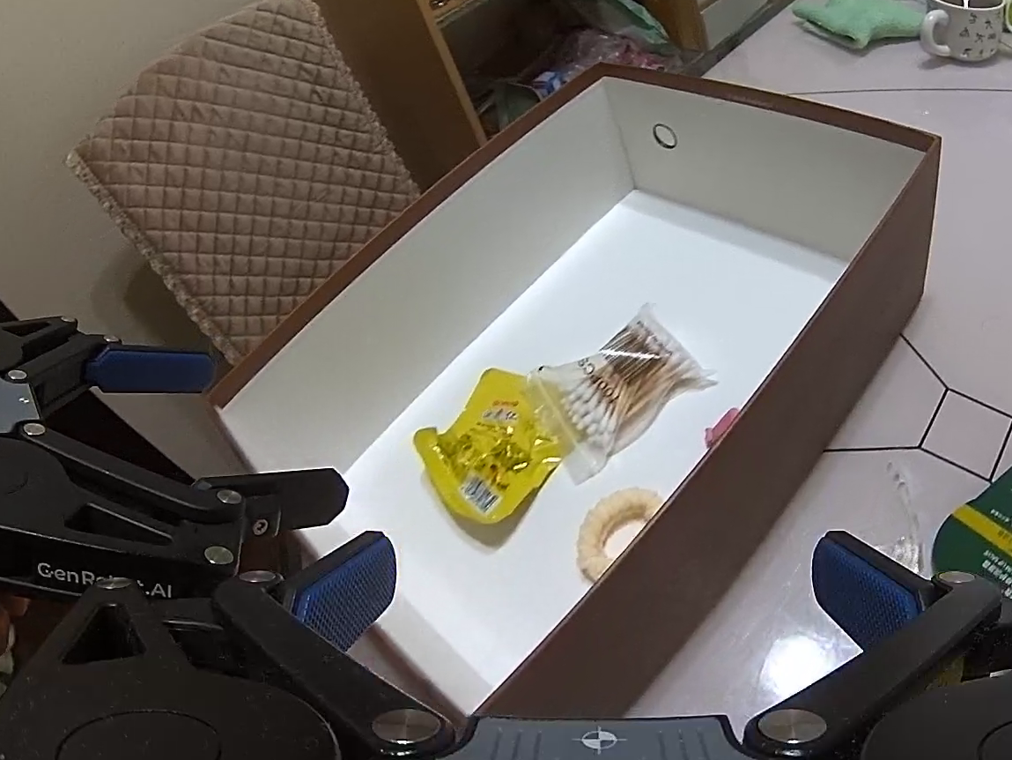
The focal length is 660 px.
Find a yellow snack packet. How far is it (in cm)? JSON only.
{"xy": [494, 454], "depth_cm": 36.0}
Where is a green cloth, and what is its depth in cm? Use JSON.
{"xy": [852, 20], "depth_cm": 57.0}
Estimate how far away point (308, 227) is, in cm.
90.1
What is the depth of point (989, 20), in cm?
46.9
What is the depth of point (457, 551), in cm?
35.0
